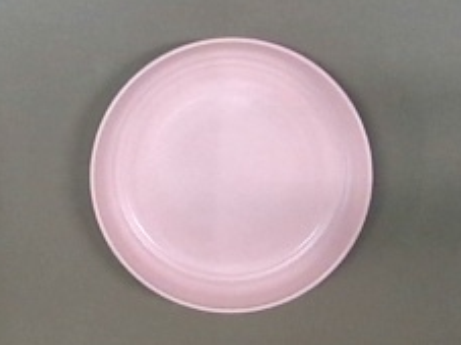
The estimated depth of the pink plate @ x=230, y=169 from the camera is 57.6 centimetres.
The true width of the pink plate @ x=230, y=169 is 20.1 centimetres.
